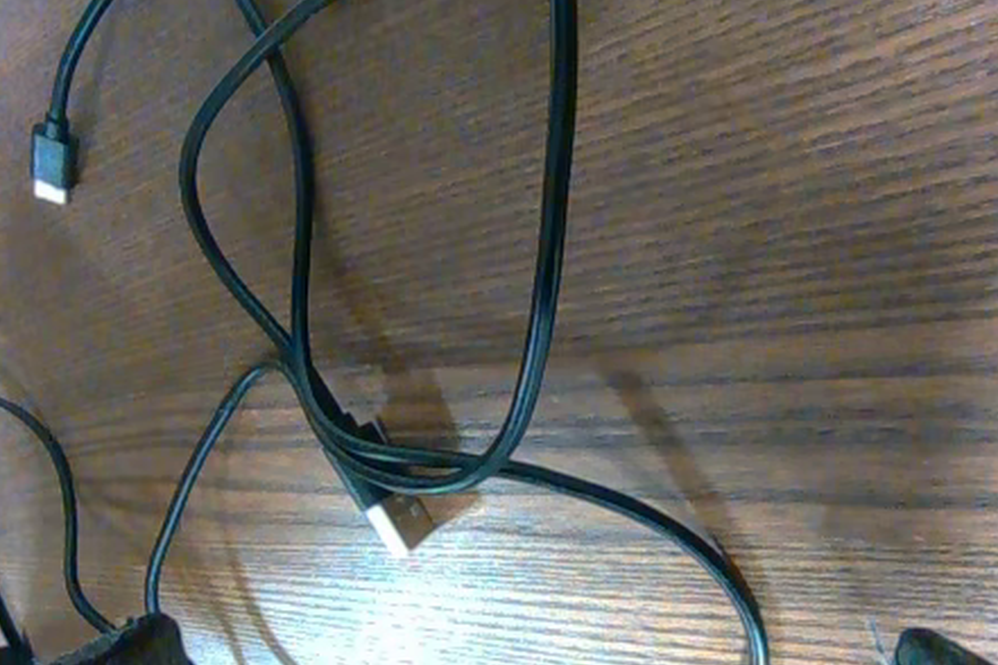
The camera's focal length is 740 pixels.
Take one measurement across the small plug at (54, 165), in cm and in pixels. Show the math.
True size ~ 2.4 cm
Edges: (54, 121), (54, 202)
Apparent size = 202 - 121 = 81 px
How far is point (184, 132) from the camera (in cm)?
18.1
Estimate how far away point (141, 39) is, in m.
0.182
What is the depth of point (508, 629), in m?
0.161
